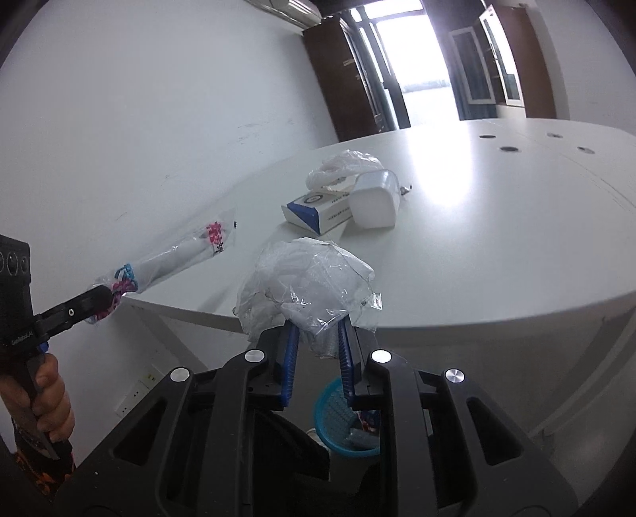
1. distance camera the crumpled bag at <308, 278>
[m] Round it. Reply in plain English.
The crumpled bag at <308, 278> is at a depth of 0.11 m.
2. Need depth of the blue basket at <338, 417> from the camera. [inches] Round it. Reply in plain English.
The z-distance from the camera to the blue basket at <338, 417> is 25 in.
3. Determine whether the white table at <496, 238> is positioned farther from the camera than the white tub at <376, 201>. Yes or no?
No.
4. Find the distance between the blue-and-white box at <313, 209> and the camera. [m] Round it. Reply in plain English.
The blue-and-white box at <313, 209> is at a depth of 0.34 m.
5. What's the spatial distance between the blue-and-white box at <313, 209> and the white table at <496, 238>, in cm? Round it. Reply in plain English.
The distance of the blue-and-white box at <313, 209> from the white table at <496, 238> is about 24 cm.
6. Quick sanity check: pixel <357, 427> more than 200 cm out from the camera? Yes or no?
No.
